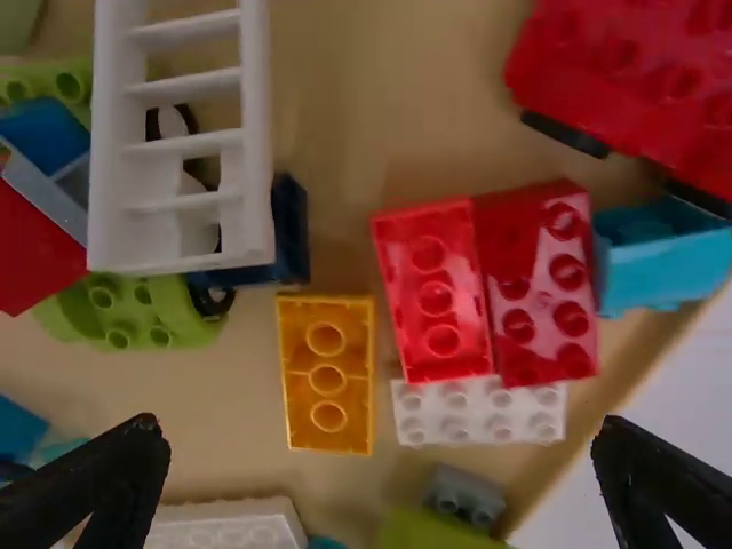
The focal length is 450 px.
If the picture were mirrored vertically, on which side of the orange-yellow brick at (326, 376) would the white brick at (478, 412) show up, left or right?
right
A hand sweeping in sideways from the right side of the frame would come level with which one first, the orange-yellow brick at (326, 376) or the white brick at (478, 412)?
the white brick
